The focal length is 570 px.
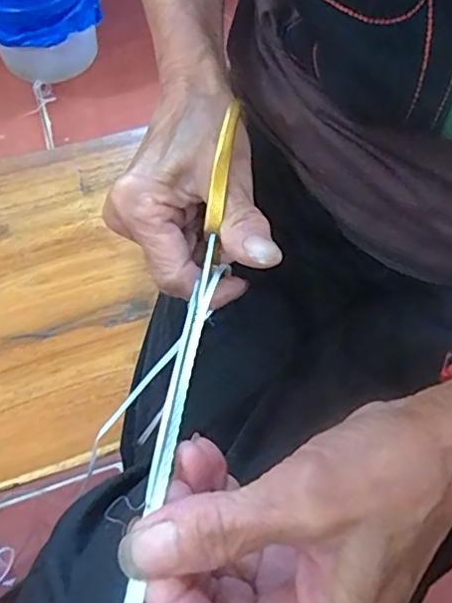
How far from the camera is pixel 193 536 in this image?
0.564 feet

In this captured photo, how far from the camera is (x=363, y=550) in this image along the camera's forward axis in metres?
0.166

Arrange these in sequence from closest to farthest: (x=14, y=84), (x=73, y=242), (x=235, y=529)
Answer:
(x=235, y=529) → (x=73, y=242) → (x=14, y=84)

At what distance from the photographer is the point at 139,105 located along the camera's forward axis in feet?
3.591

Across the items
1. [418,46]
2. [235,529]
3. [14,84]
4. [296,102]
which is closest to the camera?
[235,529]

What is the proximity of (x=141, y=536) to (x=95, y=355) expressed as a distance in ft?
0.850

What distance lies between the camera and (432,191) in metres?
0.253

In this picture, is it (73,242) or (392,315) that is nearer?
(392,315)

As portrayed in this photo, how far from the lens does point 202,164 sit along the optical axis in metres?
0.242

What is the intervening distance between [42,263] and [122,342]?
9.4 cm

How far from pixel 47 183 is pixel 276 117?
25.5cm

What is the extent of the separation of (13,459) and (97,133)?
810 millimetres

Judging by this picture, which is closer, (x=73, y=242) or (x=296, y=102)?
(x=296, y=102)

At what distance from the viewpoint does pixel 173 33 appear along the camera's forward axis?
0.269m

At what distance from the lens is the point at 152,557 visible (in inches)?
6.88

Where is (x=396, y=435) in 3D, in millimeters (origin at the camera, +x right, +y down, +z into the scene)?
(51, 39, 175)

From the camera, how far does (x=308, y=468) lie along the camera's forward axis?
0.555ft

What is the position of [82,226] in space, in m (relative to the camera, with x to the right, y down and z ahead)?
(-0.118, -0.062, 0.464)

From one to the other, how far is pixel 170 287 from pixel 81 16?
36.34 inches

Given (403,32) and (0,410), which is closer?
(403,32)

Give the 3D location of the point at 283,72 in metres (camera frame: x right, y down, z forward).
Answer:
(0.030, -0.121, 0.289)

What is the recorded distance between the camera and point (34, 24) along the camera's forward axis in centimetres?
94.9

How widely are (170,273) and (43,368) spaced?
21.2 cm
